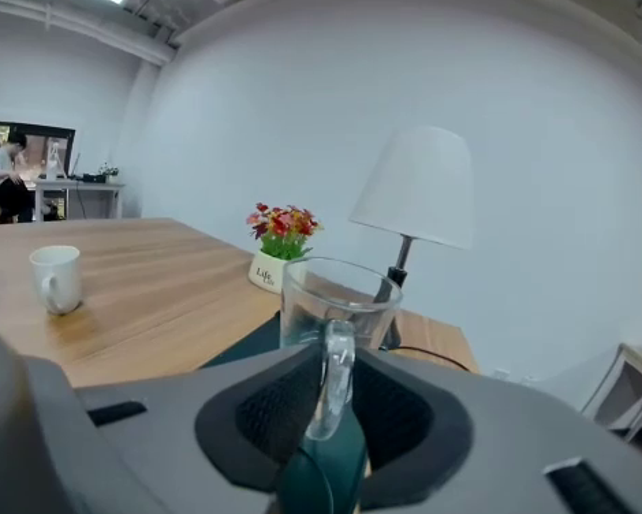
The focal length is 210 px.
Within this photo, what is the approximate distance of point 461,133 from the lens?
72.1 cm

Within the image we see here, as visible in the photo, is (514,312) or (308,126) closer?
(514,312)

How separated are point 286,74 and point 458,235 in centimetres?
139.1

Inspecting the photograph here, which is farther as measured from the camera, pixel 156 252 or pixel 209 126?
pixel 209 126

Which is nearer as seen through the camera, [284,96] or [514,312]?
[514,312]

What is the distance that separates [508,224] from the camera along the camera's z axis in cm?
69.4

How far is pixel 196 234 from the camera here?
2.359ft

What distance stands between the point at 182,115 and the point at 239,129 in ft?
2.543

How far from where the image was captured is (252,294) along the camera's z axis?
0.417 m

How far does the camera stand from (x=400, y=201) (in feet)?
0.819

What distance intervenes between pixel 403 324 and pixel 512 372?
966mm

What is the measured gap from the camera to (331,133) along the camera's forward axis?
969 mm

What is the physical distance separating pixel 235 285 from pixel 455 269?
34.49 inches

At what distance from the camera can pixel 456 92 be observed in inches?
27.11

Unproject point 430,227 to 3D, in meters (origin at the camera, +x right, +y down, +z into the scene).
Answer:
(0.137, -0.036, 0.235)

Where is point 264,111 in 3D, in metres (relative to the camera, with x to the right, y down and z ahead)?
(-0.359, -0.883, 1.080)

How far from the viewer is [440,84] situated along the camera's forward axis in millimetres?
710
